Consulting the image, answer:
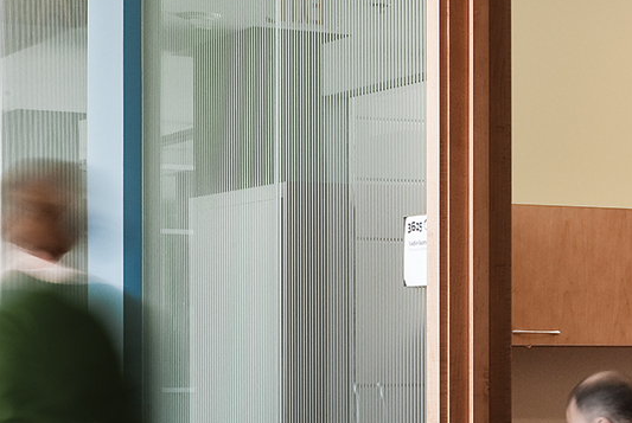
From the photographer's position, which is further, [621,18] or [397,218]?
[621,18]

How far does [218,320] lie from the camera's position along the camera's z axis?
442cm

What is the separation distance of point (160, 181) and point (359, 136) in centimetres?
116

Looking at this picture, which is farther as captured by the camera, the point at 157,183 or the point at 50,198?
the point at 157,183

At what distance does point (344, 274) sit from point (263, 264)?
401 mm

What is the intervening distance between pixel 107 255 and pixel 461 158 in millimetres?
1980

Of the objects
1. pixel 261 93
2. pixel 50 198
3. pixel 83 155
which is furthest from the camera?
pixel 83 155

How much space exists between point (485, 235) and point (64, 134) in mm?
2601

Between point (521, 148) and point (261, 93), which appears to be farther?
point (521, 148)

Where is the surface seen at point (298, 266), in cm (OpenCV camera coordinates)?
(-5, 14, 404)

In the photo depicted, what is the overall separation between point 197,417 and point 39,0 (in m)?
1.90

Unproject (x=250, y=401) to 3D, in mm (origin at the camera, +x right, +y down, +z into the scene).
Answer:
(-177, 513, 4255)

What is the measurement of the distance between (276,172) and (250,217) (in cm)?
18

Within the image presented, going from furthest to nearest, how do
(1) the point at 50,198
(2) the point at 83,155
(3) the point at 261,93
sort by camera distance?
(2) the point at 83,155 > (3) the point at 261,93 > (1) the point at 50,198

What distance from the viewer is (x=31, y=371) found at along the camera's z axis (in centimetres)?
320

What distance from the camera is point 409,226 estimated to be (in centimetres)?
358

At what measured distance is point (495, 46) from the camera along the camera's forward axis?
330cm

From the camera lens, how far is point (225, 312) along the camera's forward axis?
14.4ft

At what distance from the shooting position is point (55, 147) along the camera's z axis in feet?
18.4

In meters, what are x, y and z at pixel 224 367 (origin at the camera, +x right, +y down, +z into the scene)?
(-0.26, 0.44, 4.39)

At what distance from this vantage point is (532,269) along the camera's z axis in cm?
555

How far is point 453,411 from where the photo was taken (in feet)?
10.7

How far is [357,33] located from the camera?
3.77 m
